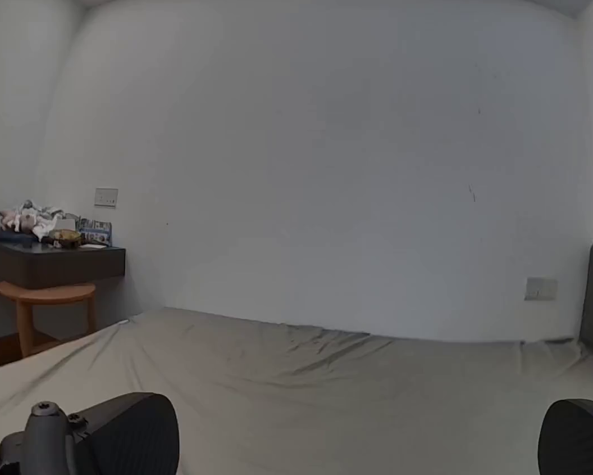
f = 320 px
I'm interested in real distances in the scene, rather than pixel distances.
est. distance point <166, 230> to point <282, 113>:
0.76 m
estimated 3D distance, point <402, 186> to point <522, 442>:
1.04 m
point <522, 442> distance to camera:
0.47 m
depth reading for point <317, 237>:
1.34 m
